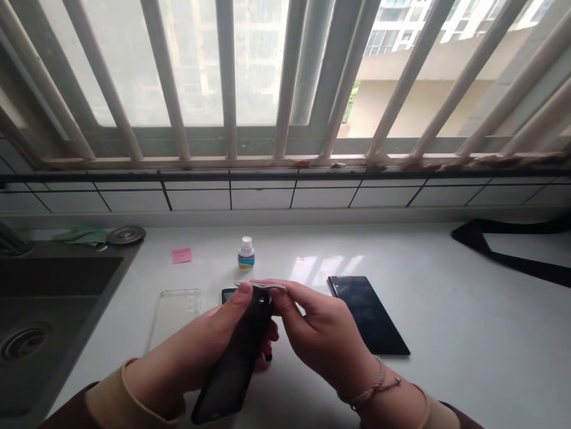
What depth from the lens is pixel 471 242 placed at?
61.8cm

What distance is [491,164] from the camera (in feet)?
1.925

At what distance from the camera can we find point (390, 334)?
36.6 cm

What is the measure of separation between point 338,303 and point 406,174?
17.72 inches

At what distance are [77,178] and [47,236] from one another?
23.6 cm

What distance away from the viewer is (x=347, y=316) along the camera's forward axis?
24.5 centimetres

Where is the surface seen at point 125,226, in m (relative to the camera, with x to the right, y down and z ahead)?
(-0.397, 0.040, 0.494)

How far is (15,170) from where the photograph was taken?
36.9 cm

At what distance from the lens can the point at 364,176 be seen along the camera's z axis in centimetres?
55.4

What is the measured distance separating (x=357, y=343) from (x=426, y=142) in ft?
1.723

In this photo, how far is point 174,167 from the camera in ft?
1.474

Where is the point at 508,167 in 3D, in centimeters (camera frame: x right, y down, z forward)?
(47.1, -13.3, 60.4)

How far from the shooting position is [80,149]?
1.288 feet

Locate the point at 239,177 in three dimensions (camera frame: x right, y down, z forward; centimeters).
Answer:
(-10.6, -11.1, 50.2)

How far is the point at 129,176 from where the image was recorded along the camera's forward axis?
435 mm

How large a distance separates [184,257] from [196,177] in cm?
23.6

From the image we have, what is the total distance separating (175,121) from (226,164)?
139mm

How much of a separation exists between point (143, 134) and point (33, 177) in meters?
0.279
